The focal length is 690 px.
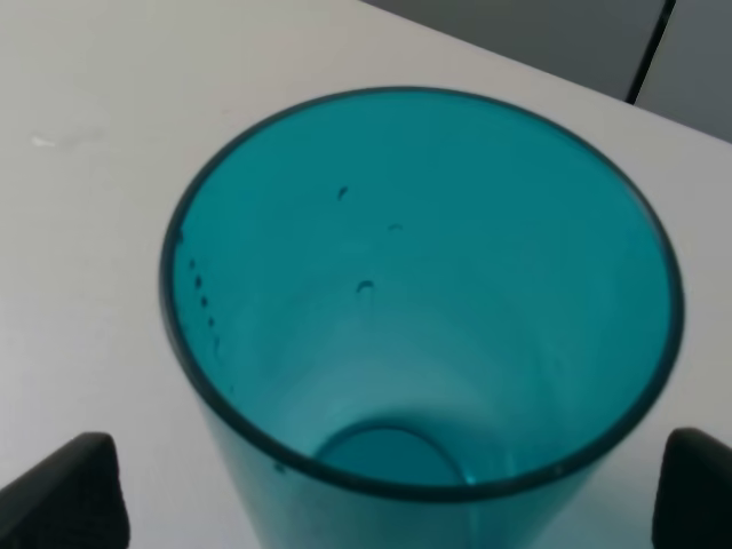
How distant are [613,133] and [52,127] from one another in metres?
0.21

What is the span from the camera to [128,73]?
281 mm

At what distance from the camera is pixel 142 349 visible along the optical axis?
209 mm

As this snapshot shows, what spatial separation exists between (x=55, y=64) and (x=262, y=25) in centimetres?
8.5

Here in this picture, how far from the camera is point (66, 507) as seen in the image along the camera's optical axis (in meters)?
0.10

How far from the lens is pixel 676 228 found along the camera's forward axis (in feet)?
0.82

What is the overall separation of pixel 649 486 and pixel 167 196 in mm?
179

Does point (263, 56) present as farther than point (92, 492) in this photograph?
Yes

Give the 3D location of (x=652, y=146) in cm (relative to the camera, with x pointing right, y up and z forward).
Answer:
(11.0, 5.0, 27.2)

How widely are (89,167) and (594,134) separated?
0.19 metres

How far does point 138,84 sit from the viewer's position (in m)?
0.28

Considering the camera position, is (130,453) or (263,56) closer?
(130,453)

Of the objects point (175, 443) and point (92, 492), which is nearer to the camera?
point (92, 492)

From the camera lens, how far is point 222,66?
0.941 feet

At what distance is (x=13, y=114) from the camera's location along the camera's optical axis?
0.26 meters

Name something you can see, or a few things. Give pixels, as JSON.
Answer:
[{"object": "cup", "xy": [424, 285]}]

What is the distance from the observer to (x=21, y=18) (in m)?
0.30

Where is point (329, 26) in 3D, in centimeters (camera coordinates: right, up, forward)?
(-1.7, 10.8, 30.4)
